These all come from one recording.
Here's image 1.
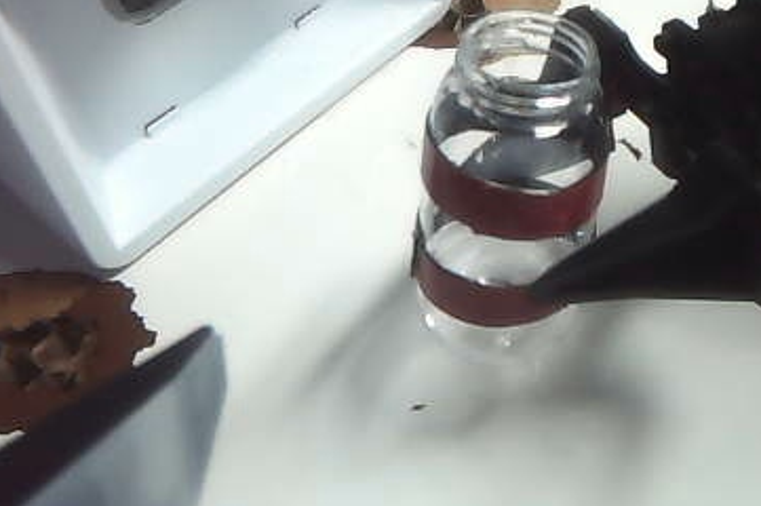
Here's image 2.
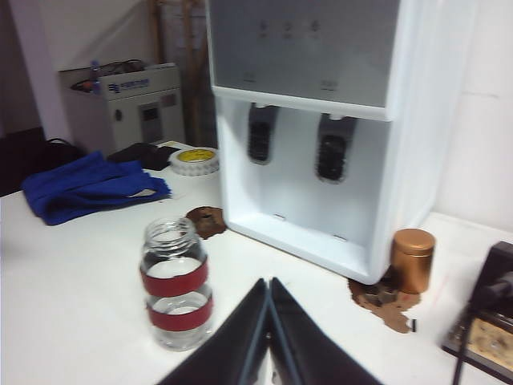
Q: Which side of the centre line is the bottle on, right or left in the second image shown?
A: Left.
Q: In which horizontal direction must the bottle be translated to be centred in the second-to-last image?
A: Left.
